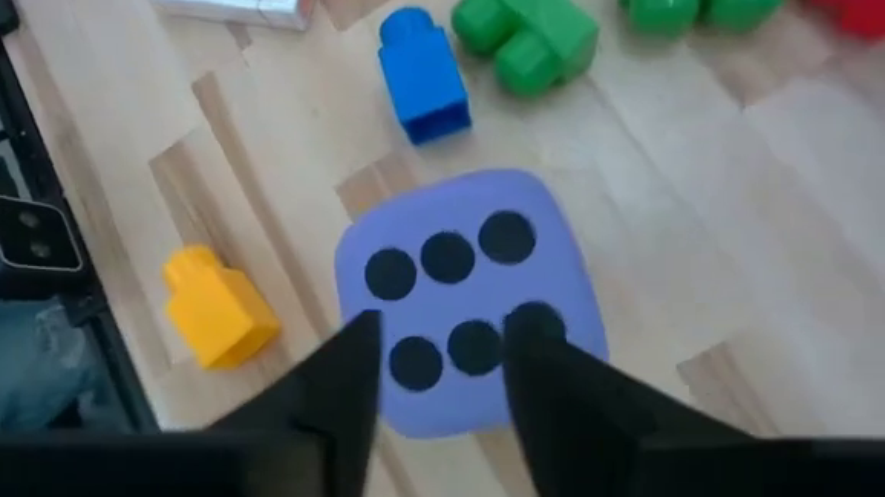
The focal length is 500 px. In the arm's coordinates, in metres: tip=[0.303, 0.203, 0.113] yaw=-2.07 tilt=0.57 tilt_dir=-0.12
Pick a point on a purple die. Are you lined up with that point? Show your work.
Purple die: pixel (469, 297)
Spot straight below the gripper: (464, 330)
Error right in the image: about 0.001 m
Error up in the image: about 0.010 m
Image right, in the arm's axes = (cos(yaw), sin(yaw)) = (cos(-2.07), sin(-2.07)) = (-0.479, -0.878)
Image up, in the arm's axes = (-sin(yaw), cos(yaw)) = (0.878, -0.479)
Move = error right * image right + error up * image up = 0.001 * (-0.479, -0.878) + 0.010 * (0.878, -0.479) = (0.008, -0.006) m
Target = tip + move = (0.303, 0.203) + (0.008, -0.006) = (0.311, 0.197) m
Distance to move = sqrt(0.008^2 + (-0.006)^2) = 0.010 m
Lined up (within 0.02 m)? 0.010 < 0.02, so yes
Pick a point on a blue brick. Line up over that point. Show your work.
Blue brick: pixel (423, 80)
Spot straight below the gripper: (464, 330)
Error right in the image: about -0.020 m
Error up in the image: about 0.108 m
Image right, in the arm's axes = (cos(yaw), sin(yaw)) = (cos(-2.07), sin(-2.07)) = (-0.479, -0.878)
Image up, in the arm's axes = (-sin(yaw), cos(yaw)) = (0.878, -0.479)
Move = error right * image right + error up * image up = -0.020 * (-0.479, -0.878) + 0.108 * (0.878, -0.479) = (0.104, -0.034) m
Target = tip + move = (0.303, 0.203) + (0.104, -0.034) = (0.407, 0.169) m
Distance to move = sqrt(0.104^2 + (-0.034)^2) = 0.109 m
Lined up to begin with (within 0.02 m)? 0.109 >= 0.02, so no
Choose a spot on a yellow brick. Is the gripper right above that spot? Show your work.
Yellow brick: pixel (216, 306)
Spot straight below the gripper: (464, 330)
Error right in the image: about -0.115 m
Error up in the image: about 0.010 m
Image right, in the arm's axes = (cos(yaw), sin(yaw)) = (cos(-2.07), sin(-2.07)) = (-0.479, -0.878)
Image up, in the arm's axes = (-sin(yaw), cos(yaw)) = (0.878, -0.479)
Move = error right * image right + error up * image up = -0.115 * (-0.479, -0.878) + 0.010 * (0.878, -0.479) = (0.064, 0.096) m
Target = tip + move = (0.303, 0.203) + (0.064, 0.096) = (0.367, 0.299) m
Distance to move = sqrt(0.064^2 + 0.096^2) = 0.115 m
Lined up (within 0.02 m)? 0.115 >= 0.02, so no
